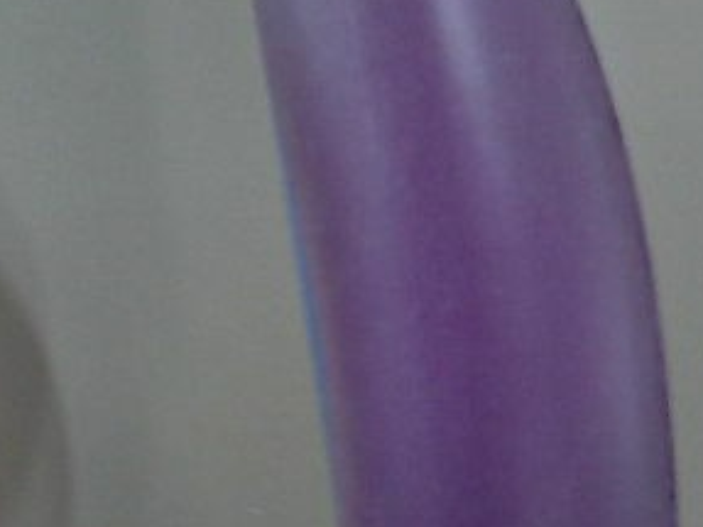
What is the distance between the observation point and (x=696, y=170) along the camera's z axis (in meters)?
0.331

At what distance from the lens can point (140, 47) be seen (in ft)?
1.196

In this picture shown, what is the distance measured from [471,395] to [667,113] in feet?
0.872

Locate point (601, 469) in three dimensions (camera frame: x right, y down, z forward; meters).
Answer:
(0.020, 0.016, 0.087)

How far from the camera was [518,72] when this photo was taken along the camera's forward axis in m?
0.092

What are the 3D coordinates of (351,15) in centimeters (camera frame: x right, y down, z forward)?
(0.0, -2.0, 9.6)

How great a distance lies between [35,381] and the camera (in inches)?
14.16

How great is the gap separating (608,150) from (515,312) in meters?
0.018

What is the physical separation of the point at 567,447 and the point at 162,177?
28.5 centimetres

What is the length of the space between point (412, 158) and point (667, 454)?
0.032 meters

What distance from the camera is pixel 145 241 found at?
0.358 meters

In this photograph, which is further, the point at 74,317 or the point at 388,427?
the point at 74,317

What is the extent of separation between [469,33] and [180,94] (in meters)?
0.278

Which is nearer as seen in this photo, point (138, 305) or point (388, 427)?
point (388, 427)

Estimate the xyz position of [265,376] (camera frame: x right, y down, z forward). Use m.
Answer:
(-0.026, 0.034, 0.348)

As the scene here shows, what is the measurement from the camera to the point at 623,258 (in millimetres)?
92

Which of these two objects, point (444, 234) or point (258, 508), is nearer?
point (444, 234)

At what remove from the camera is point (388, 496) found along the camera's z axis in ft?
0.303

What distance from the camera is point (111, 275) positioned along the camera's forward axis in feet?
1.177

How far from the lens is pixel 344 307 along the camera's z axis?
9.5 centimetres
